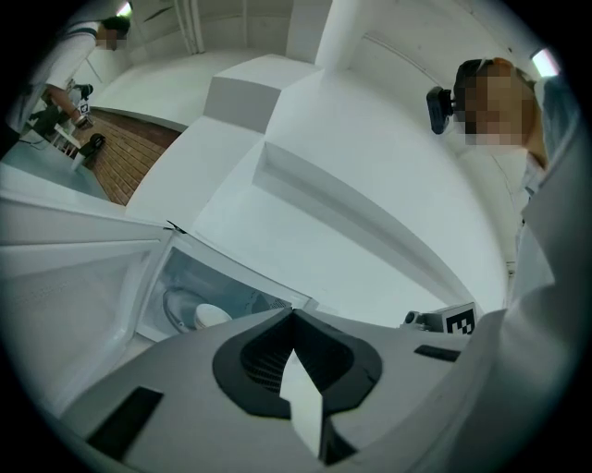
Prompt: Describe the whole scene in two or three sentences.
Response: The wide, distorted view is filled with large white surfaces, with a grey and black gripper body at the bottom and a flat white pointed piece in its dark opening. A person wearing a dark device on the head is on the right, near a small black-and-white square marker, and another person stands at the upper left beside a brown, brick-patterned area. At the lower left, a white-framed panel shows a bluish area with a pale round object.

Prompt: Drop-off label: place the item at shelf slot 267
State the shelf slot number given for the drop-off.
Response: The item should go to shelf slot 267.

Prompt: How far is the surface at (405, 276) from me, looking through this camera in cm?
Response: 69.9 cm

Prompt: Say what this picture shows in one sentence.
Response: A fisheye view from a gripper shows a mostly white room with large pale surfaces, a person close by on the right and another person at the upper left.

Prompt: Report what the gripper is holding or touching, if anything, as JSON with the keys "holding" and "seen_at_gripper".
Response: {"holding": "unclear", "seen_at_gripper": "a flat, white, pointed piece in front of the dark opening, which may be part of the gripper"}

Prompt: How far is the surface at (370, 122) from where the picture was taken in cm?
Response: 67.7 cm

